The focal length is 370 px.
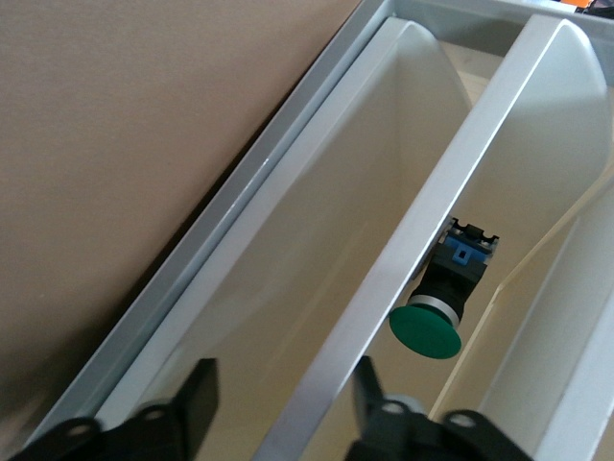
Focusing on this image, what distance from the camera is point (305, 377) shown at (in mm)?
131

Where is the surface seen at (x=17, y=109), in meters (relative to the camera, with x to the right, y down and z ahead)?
(-0.071, -0.030, 0.089)

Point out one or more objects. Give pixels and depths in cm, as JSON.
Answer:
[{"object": "green-capped button", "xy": [436, 312], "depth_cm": 20.5}]

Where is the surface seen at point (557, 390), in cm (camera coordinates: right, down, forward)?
(9.4, 5.9, 14.0)

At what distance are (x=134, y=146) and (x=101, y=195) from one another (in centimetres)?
1.9

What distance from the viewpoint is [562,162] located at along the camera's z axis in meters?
0.211

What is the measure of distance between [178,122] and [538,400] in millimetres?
177

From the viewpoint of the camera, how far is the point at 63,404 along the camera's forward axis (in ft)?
0.447

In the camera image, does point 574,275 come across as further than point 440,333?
No

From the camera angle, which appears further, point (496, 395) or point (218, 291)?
point (496, 395)

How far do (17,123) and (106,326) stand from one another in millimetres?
87

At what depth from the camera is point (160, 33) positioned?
0.355ft

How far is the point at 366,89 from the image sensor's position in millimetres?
177

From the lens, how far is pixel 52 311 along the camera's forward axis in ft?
0.409

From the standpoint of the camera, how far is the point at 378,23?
0.594ft

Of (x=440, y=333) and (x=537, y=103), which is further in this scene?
(x=440, y=333)

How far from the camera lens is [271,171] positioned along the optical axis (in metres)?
0.163

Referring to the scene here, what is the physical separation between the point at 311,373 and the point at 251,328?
68 millimetres
